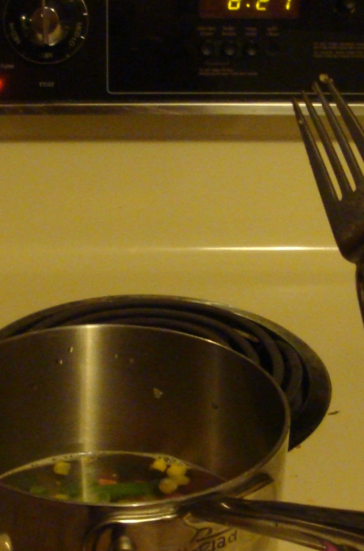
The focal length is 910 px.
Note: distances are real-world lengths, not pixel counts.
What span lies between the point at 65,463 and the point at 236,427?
4.2 inches

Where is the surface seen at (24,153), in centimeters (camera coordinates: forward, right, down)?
(72, -12, -10)

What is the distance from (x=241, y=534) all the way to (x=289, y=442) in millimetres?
226

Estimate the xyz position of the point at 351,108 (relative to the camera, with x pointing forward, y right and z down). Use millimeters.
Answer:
(680, 126, -124)

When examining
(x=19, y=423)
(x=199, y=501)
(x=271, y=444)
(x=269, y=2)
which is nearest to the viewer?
(x=199, y=501)

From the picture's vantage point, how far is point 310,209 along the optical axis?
748 millimetres

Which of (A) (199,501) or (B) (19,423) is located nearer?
(A) (199,501)

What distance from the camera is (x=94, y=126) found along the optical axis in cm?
72

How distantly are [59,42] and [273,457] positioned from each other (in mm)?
415

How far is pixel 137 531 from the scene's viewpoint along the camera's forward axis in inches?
11.9

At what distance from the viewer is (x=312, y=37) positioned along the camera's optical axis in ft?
2.20

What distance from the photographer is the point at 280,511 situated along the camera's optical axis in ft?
0.96

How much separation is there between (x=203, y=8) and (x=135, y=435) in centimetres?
32

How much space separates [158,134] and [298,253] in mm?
151

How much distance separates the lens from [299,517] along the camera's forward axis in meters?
0.29

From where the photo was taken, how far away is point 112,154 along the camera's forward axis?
726 mm

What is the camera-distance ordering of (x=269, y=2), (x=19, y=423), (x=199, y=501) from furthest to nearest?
(x=269, y=2), (x=19, y=423), (x=199, y=501)

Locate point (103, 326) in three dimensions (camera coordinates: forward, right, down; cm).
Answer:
(49, -4, 3)

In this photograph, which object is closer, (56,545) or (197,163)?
(56,545)

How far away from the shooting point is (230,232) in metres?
0.75

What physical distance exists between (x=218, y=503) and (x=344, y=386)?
319mm

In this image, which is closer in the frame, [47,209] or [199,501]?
[199,501]

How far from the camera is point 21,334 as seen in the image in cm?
50
